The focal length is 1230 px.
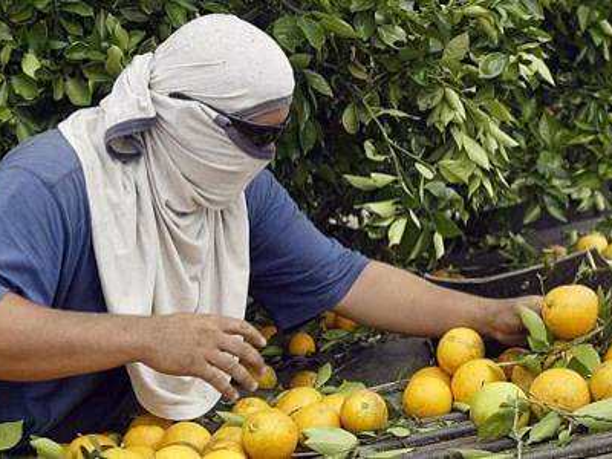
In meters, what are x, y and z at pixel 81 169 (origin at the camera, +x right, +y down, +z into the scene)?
(-0.47, -0.13, 2.60)

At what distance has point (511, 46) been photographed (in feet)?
11.4

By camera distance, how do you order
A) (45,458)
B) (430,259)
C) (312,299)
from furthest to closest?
(430,259) → (312,299) → (45,458)

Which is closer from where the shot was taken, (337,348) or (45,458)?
(45,458)

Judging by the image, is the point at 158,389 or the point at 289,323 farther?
the point at 289,323

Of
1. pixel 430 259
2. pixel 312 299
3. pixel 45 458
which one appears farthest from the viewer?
pixel 430 259

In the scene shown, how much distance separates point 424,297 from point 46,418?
0.99m

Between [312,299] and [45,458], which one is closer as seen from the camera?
[45,458]

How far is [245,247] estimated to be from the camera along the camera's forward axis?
293 centimetres

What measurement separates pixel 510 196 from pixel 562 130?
1.26 ft

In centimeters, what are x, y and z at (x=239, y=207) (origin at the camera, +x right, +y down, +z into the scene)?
(-16, -5, 291)

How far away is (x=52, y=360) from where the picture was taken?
2.36m

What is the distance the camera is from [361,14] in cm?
315

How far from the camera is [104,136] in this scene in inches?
105

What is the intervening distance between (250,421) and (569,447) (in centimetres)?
63

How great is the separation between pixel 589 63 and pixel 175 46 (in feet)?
6.18

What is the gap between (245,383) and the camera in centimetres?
240

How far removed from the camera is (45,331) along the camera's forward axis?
2329mm

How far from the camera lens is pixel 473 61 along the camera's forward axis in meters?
3.48

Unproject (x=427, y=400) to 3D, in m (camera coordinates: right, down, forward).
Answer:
(0.27, 0.37, 2.67)

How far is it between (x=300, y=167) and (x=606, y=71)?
1221 millimetres

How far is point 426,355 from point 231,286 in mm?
698

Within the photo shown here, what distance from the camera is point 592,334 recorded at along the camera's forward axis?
2.71m
